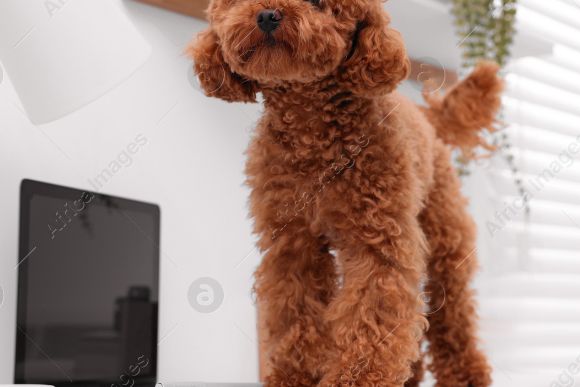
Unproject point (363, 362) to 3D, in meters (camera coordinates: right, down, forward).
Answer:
(0.09, 0.22, 0.94)

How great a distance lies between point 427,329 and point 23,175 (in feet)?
2.28

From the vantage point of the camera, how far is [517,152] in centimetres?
222

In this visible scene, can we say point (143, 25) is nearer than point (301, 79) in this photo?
No

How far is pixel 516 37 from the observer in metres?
2.00

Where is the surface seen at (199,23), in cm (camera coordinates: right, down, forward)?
(-19, -36, 159)

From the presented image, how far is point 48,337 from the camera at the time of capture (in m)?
1.13

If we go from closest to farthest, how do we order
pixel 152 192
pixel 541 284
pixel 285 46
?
pixel 285 46 < pixel 152 192 < pixel 541 284

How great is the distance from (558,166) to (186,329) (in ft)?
4.34

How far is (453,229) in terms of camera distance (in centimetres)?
123

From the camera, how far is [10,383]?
1.19 metres

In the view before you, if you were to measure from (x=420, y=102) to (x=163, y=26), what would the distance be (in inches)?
36.3

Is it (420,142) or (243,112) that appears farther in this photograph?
(243,112)

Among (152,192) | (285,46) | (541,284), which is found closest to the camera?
(285,46)

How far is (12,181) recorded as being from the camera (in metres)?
1.22

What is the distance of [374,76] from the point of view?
2.95ft

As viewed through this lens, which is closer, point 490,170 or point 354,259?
point 354,259

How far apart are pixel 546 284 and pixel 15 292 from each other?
5.15 feet

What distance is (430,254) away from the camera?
3.89 feet

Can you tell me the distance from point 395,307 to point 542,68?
5.14ft

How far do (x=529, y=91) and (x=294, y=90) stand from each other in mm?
1479

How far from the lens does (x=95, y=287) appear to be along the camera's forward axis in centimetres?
123

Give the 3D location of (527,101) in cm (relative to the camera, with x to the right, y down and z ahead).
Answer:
(72, -28, 222)
